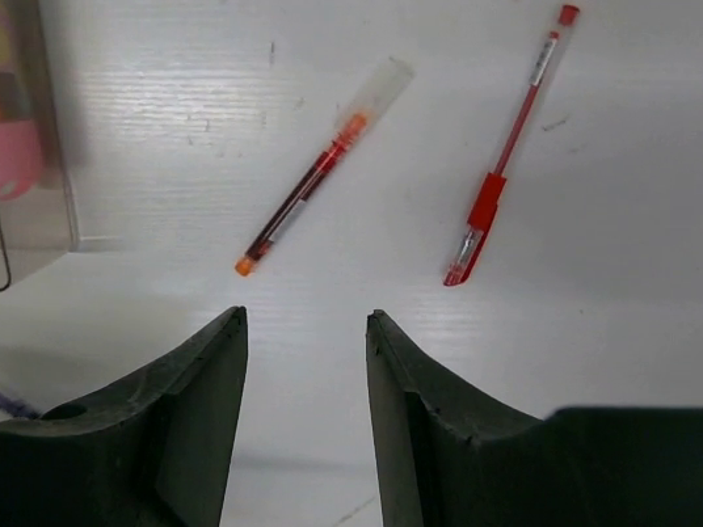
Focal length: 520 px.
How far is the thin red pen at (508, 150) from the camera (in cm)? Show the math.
True size ≈ 14.9 cm
Opposite edges: (453, 285), (568, 5)
Size in pixels = √((568 − 453)² + (285 − 5)²) = 303 px
Depth = focal length × true size ÷ size in pixels = 520 × 14.9 ÷ 303 = 25.6 cm
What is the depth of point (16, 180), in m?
0.263
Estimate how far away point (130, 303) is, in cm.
31.8
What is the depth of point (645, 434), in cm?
3.2
